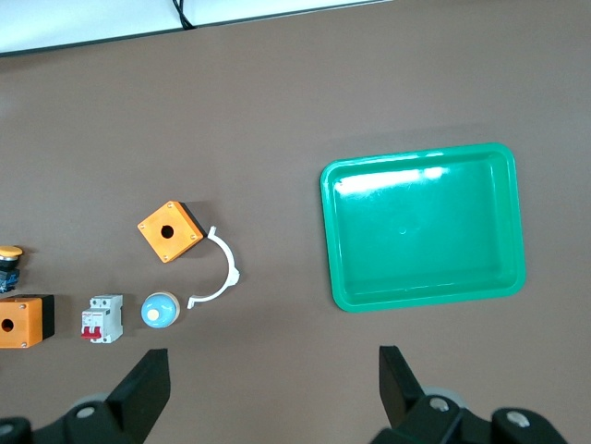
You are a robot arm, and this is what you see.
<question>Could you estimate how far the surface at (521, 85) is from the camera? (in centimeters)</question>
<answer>62.6</answer>
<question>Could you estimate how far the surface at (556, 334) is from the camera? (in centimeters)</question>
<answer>63.4</answer>
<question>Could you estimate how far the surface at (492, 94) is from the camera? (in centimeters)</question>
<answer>62.8</answer>
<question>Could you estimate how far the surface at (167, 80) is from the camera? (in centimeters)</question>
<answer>64.2</answer>
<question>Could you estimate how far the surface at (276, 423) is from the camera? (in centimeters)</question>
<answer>65.2</answer>
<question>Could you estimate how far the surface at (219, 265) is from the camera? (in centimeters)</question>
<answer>64.6</answer>
